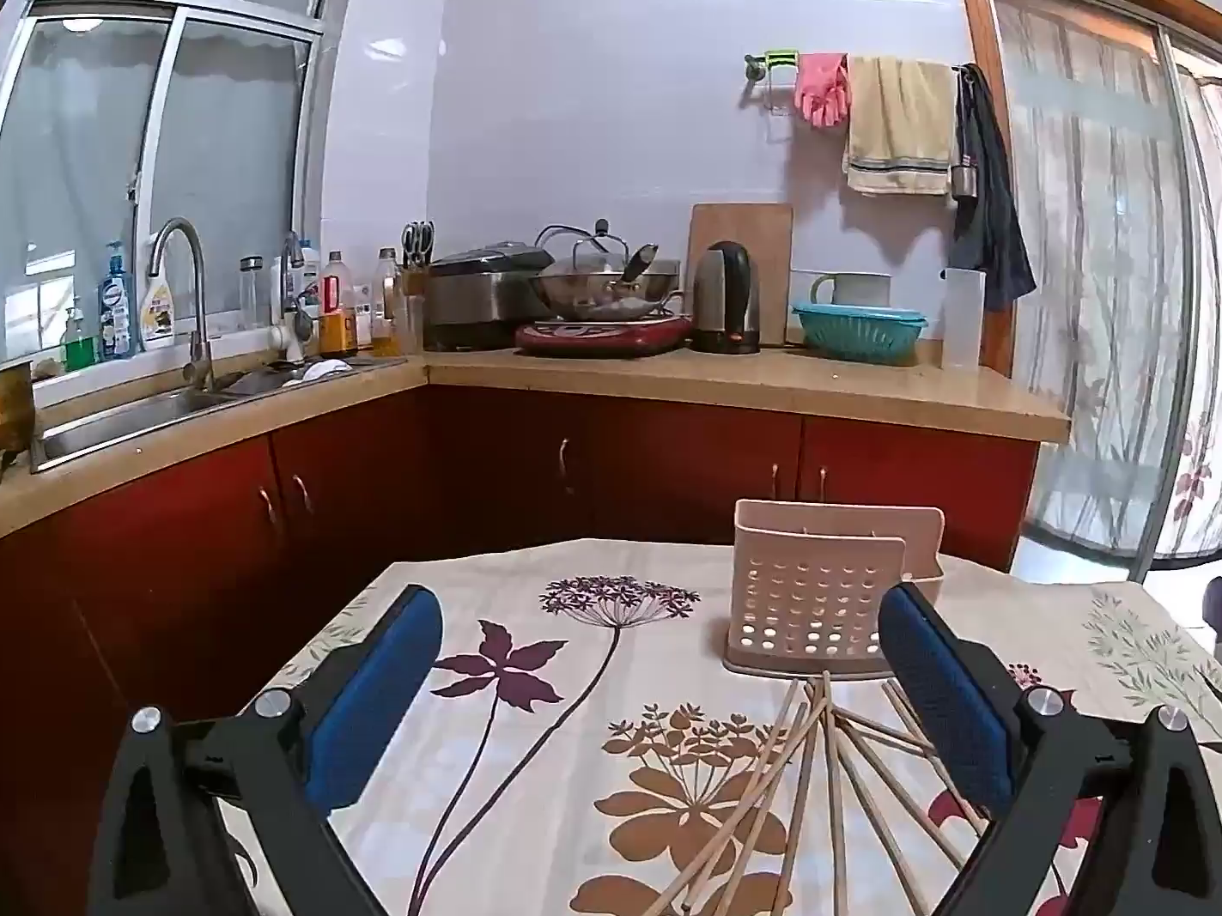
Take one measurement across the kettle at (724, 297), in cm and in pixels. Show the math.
True span ≈ 14.0 cm
Edge pixels: (691, 297), (758, 297)
Apparent span = 758 − 691 = 67 px
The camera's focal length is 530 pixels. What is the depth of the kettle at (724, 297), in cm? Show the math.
Depth = focal length × true span / apparent span = 530 × 14.0 / 67 = 110.7 cm
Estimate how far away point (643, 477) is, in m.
0.880
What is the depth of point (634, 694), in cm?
41.5
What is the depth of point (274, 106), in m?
1.065
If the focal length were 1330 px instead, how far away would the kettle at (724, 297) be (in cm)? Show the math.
Depth = focal length × true span / apparent span = 1330 × 14.0 / 67 = 277.9 cm
